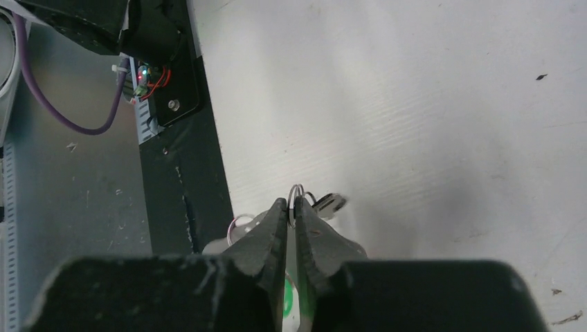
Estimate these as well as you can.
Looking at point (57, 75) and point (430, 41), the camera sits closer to point (430, 41).
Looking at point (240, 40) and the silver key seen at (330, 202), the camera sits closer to the silver key seen at (330, 202).
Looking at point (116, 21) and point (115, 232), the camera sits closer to point (116, 21).
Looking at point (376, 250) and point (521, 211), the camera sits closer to point (521, 211).
